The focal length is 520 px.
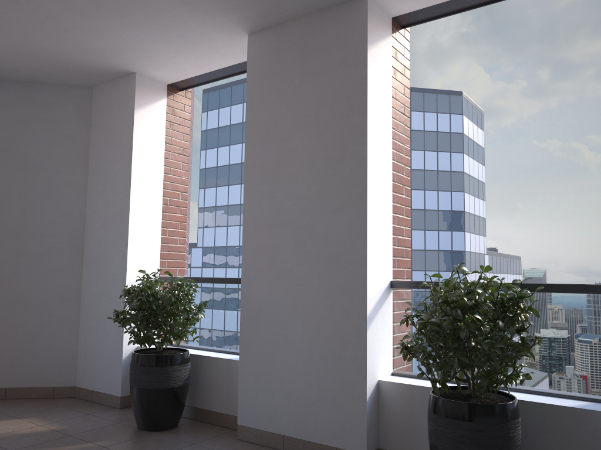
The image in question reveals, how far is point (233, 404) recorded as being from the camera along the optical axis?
382 cm

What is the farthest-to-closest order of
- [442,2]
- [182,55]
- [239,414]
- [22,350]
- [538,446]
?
[22,350]
[182,55]
[239,414]
[442,2]
[538,446]

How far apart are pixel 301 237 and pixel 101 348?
7.56ft

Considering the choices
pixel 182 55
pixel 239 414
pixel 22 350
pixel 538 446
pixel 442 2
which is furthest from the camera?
pixel 22 350

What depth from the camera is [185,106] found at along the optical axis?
16.6 ft

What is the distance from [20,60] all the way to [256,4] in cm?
229

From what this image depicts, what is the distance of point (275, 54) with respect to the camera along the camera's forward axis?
12.1 ft

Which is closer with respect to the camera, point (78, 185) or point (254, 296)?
point (254, 296)

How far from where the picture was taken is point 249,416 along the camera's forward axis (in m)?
3.53

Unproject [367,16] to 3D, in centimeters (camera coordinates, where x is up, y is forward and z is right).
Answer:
(132, 327, 42)

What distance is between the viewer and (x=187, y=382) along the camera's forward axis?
152 inches

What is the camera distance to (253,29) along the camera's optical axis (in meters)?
3.77

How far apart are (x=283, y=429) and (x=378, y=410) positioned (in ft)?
2.13

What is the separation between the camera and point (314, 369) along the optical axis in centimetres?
326

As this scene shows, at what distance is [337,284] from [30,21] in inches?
113

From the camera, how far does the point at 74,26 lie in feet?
12.3

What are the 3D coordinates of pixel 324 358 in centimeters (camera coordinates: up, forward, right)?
(-83, 323, 15)

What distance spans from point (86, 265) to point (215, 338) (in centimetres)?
149

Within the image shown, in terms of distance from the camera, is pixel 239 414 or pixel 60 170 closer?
pixel 239 414

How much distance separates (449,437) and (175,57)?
11.4 ft

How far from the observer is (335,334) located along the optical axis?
126 inches

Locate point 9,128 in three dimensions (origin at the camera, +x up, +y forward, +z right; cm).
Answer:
(90, 482, -270)
